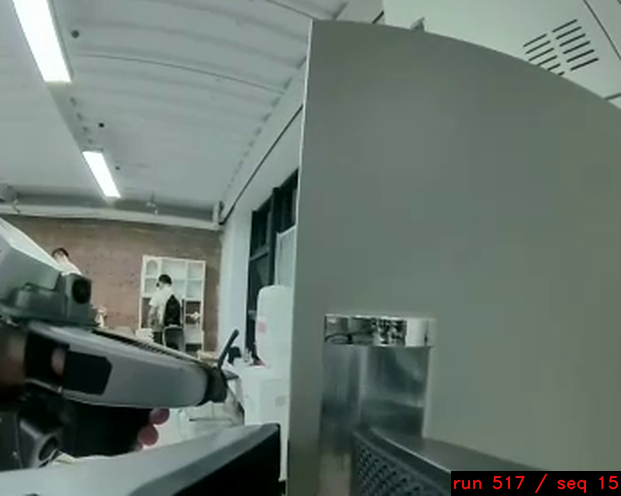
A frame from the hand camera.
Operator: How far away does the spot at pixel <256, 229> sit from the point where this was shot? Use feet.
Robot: 13.2
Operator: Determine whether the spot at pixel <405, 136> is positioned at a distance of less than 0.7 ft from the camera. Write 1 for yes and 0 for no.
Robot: 1
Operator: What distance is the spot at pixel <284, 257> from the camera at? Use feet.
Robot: 9.8
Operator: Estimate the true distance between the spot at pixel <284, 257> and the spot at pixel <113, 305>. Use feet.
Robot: 10.3
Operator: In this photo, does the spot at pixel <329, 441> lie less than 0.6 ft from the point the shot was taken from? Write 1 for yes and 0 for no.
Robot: 1
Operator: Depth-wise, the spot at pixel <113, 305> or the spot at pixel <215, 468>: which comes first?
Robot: spot at pixel <215, 468>
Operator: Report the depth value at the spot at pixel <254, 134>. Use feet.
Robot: 9.0
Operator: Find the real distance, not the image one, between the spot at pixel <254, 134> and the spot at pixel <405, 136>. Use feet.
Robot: 9.6
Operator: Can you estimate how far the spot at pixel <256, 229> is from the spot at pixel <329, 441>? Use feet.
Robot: 13.3
